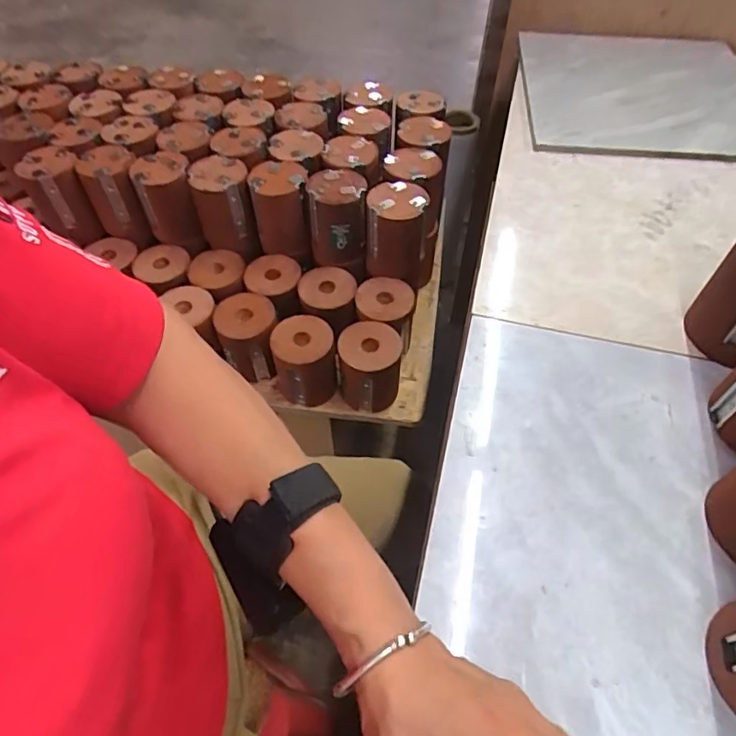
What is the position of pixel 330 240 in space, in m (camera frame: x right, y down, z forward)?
(-0.051, -0.177, 0.731)

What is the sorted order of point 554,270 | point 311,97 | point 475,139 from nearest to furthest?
point 554,270
point 311,97
point 475,139

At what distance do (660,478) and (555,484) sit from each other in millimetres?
76

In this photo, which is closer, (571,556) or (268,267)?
(571,556)

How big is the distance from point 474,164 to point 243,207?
793 mm

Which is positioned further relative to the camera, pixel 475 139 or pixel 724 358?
pixel 475 139

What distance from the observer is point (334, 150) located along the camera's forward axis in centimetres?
73.7

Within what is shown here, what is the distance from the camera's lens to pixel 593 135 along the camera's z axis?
2.065 ft

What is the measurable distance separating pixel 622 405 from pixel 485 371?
0.358 feet

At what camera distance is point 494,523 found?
14.20 inches

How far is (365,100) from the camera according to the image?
0.81 meters

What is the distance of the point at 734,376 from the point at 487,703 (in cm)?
30.9

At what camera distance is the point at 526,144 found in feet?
2.08

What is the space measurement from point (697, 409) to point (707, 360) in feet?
0.18

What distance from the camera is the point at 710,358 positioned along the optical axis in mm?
448

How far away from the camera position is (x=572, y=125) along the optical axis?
0.64 m

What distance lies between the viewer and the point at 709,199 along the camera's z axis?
57.5cm

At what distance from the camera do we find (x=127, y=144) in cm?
75.4

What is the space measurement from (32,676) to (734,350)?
501 mm

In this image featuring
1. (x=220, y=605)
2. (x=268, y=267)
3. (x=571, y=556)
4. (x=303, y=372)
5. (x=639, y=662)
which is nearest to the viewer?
(x=639, y=662)

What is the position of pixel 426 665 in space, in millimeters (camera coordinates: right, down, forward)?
(27, 139, 247)

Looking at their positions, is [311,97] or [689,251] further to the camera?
[311,97]

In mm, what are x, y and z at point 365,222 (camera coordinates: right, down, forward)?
(-3, -189, 690)
